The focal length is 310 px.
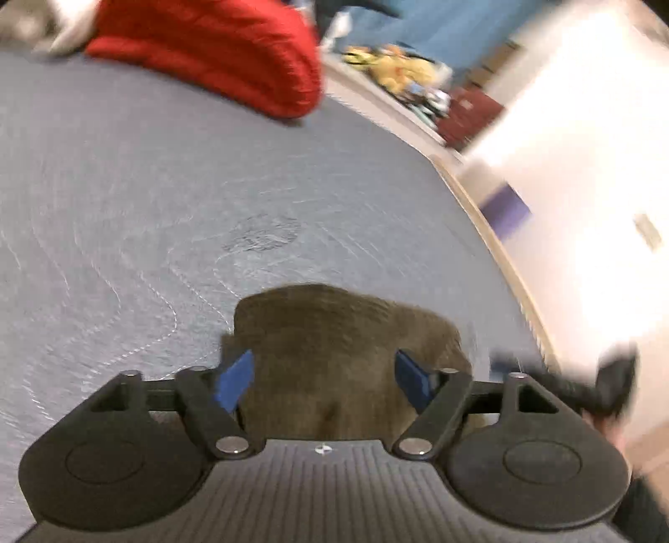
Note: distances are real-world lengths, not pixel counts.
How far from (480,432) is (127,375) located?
105 millimetres

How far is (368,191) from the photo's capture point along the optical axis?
0.694m

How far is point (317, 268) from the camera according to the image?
422mm

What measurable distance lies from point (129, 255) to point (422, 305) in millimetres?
447

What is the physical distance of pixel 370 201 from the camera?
0.663 m

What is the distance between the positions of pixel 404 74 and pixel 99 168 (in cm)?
143.2

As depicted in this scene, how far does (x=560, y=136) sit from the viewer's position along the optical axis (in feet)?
3.768

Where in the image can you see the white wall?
(586,167)

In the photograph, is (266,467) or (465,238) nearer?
(266,467)

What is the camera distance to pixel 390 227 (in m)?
0.636

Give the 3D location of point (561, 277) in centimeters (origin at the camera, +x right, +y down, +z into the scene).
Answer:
(108.6, -1.0, 113.4)

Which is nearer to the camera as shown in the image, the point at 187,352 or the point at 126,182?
the point at 187,352

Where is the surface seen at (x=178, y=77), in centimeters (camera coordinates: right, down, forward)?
(-33.0, -45.3, 53.4)

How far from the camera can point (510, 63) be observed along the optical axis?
4.015ft

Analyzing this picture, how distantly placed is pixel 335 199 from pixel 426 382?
20.27 inches

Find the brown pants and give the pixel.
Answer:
[339, 347]

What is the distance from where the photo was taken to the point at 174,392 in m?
0.084

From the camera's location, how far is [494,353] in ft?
1.869

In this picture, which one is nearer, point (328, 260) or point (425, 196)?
point (328, 260)
